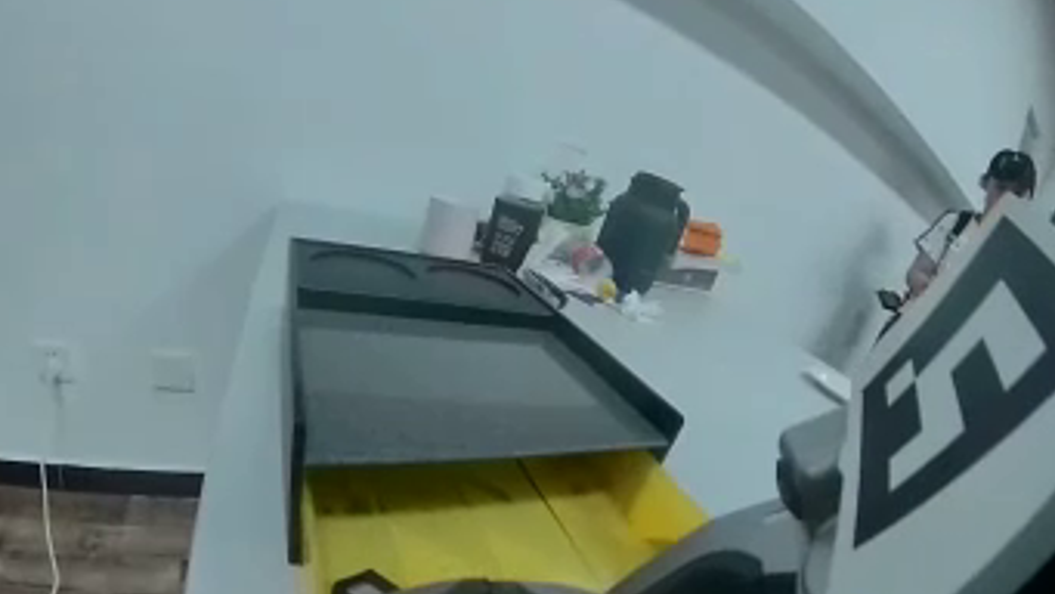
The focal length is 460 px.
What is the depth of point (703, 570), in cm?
14.0
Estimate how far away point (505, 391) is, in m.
0.28
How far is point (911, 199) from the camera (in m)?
1.53
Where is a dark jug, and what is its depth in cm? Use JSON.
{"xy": [648, 218], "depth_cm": 81.3}
